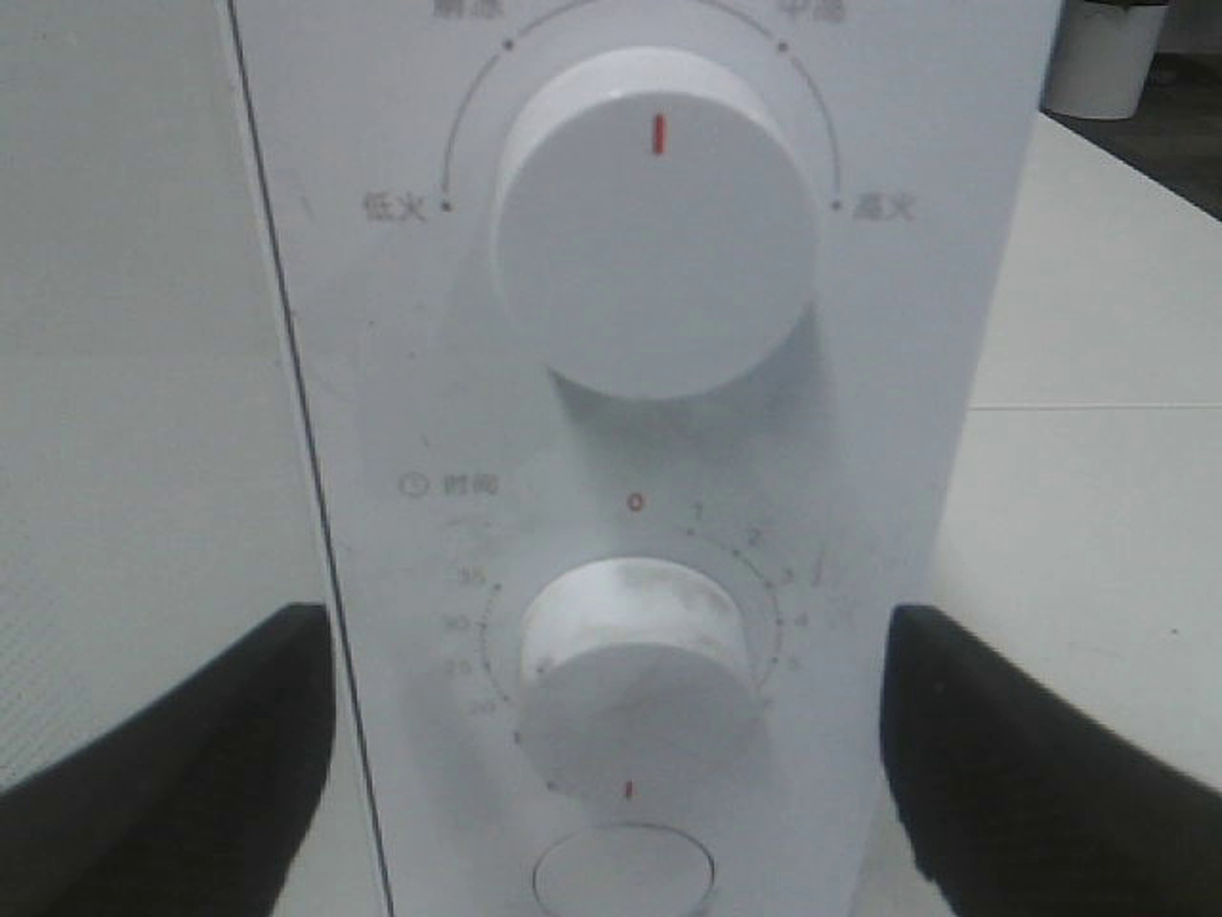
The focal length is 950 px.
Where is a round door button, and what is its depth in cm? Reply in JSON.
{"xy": [625, 877], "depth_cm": 18.9}
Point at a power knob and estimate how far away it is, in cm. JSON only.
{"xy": [653, 228], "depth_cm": 10.3}
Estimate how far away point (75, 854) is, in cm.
6.5
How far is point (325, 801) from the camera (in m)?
0.175
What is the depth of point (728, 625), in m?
0.145
